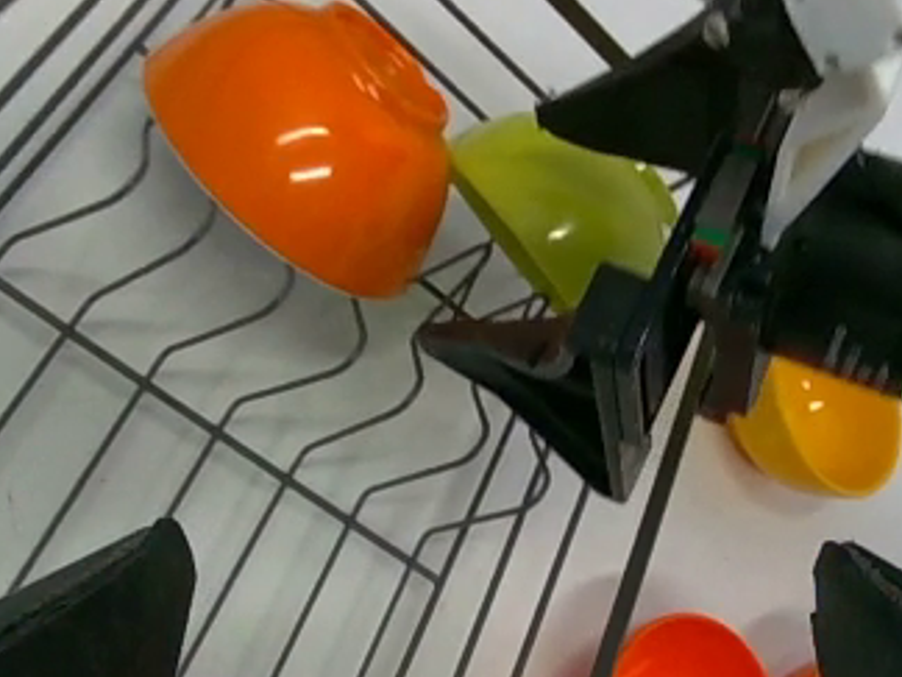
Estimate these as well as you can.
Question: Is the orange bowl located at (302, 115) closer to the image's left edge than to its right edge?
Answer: yes

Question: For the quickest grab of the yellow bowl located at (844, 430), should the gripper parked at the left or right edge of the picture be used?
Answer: right

